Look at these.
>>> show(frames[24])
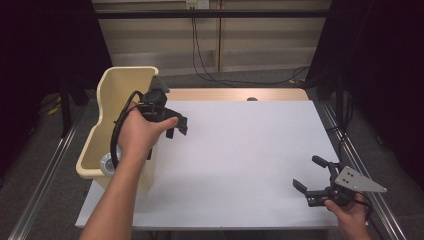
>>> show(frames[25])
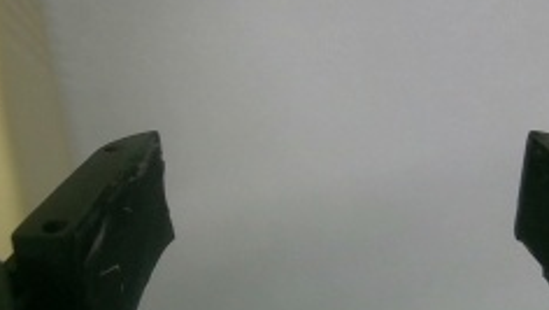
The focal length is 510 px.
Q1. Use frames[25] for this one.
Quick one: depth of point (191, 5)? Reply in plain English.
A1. Point (191, 5) sits 0.278 m from the camera.

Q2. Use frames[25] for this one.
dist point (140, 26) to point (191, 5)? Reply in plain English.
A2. As the crow flies, point (140, 26) to point (191, 5) is 0.030 m.

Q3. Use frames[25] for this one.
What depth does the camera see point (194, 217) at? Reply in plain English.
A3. From the lens, point (194, 217) is about 0.281 m away.

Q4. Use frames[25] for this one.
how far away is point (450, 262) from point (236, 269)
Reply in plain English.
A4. The distance from point (236, 269) to point (450, 262) is 0.132 m.

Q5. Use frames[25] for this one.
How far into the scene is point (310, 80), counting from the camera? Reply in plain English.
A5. The estimated depth of point (310, 80) from the camera is 0.291 m.

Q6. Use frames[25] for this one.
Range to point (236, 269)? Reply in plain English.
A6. Measured from the camera, point (236, 269) is 0.286 m away.

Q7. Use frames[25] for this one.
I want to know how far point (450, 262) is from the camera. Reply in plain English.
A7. The distance from the camera to point (450, 262) is 0.310 m.

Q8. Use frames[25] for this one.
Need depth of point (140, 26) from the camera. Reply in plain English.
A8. The estimated depth of point (140, 26) from the camera is 0.273 m.

